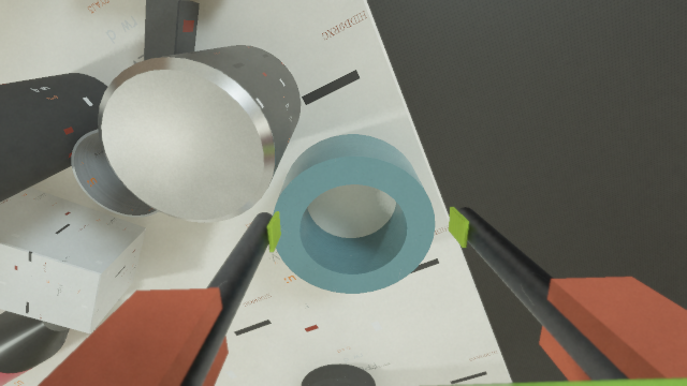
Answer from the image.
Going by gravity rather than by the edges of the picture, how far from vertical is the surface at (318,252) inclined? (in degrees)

about 0 degrees

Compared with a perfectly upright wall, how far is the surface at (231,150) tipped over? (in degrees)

about 90 degrees

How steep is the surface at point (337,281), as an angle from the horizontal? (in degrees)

about 0 degrees

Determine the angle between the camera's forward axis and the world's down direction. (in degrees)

about 27 degrees

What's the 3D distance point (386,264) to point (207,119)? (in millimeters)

about 164 mm

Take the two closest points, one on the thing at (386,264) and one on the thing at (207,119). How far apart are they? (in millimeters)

about 16 mm

